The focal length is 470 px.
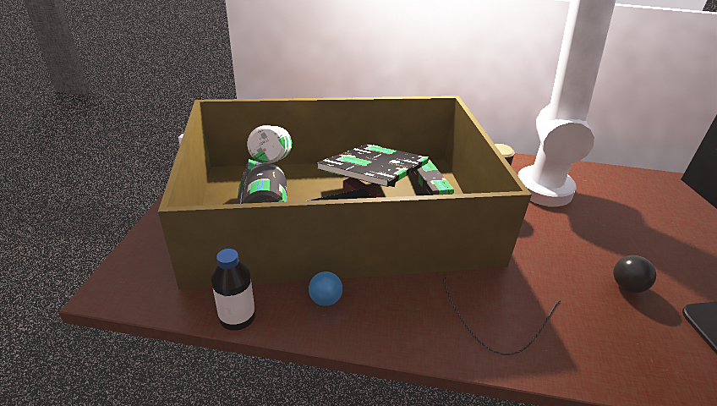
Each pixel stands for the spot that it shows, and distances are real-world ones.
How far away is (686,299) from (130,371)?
4.922 feet

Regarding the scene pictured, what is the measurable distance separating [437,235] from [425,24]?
630 mm

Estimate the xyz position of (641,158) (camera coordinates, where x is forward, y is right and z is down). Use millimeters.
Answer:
(1294, 787, -123)

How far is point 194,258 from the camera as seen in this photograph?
0.77m

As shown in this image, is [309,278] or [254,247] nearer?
[254,247]

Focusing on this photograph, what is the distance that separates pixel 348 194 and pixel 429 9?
1.811 feet

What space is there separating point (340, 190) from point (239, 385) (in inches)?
31.00

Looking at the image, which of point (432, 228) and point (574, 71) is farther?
point (574, 71)

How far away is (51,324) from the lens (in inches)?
63.01

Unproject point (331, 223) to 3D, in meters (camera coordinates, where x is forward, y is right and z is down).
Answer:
(0.761, -0.045, 0.034)

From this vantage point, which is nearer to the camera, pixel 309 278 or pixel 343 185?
pixel 309 278

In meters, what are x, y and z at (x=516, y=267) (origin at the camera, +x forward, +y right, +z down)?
(0.885, 0.300, 0.123)

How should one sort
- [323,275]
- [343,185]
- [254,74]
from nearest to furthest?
1. [323,275]
2. [343,185]
3. [254,74]

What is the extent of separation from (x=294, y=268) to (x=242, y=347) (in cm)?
15.6

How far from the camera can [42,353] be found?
151.0 cm

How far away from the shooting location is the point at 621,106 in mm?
1219

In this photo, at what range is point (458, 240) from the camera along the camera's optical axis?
0.82m

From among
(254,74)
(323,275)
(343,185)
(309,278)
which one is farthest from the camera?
(254,74)

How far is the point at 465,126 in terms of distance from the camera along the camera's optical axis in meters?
1.04

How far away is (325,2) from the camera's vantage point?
46.72 inches

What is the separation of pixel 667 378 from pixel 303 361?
554mm

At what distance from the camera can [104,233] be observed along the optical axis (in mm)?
1982

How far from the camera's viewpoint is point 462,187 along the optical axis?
1.07 metres
